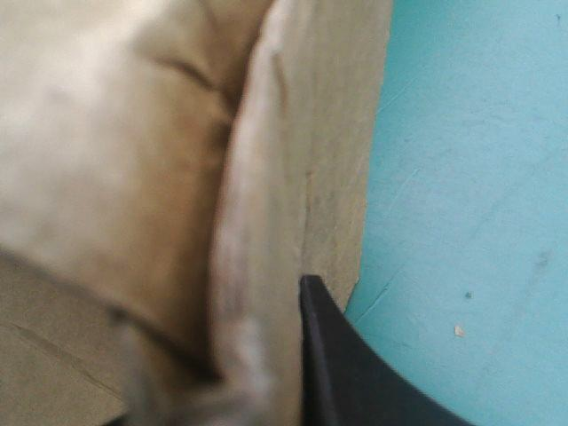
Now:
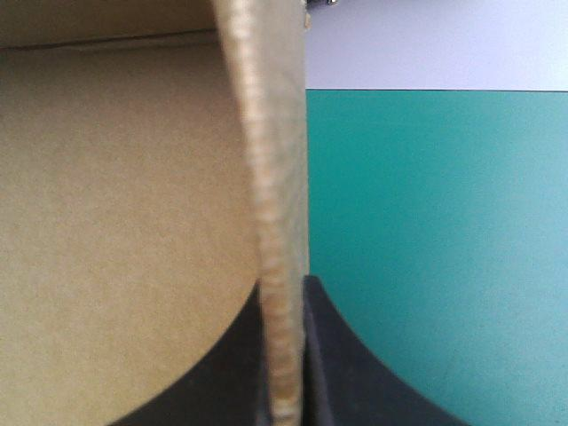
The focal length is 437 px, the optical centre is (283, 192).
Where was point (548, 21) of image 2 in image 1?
out of view
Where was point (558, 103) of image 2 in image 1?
out of view
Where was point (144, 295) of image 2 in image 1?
out of view
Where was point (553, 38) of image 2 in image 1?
out of view
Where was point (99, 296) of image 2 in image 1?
out of view
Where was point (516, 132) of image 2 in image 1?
out of view
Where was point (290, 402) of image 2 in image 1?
moved
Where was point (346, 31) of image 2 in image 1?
out of view
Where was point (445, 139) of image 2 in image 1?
out of view
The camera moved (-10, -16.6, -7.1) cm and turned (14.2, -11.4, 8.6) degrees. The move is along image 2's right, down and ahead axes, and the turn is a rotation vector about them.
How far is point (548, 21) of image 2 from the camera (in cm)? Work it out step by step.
In image 1: out of view, so can't triangulate
Depth ~ 50.4 cm
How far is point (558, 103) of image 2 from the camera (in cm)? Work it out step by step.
In image 1: out of view, so can't triangulate
Depth ~ 44.2 cm
